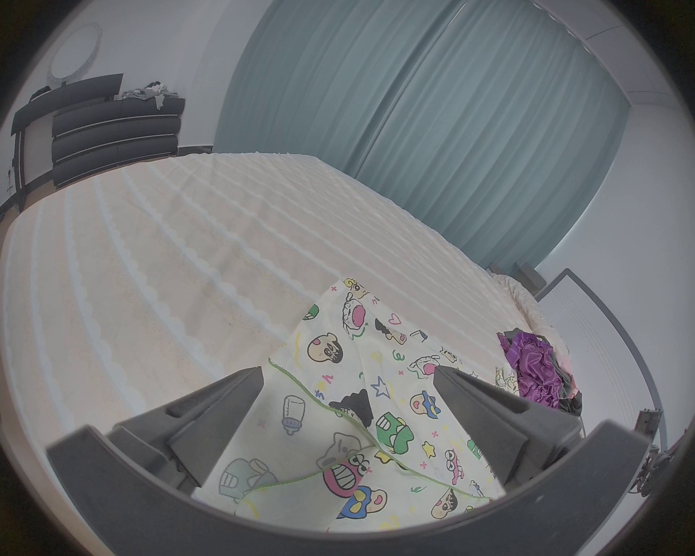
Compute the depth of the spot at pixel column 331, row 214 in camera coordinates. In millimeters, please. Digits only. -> 509
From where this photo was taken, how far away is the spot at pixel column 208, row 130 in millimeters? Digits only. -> 1303
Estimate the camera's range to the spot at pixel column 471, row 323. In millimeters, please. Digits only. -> 441
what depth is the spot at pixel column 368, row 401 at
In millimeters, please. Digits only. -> 183
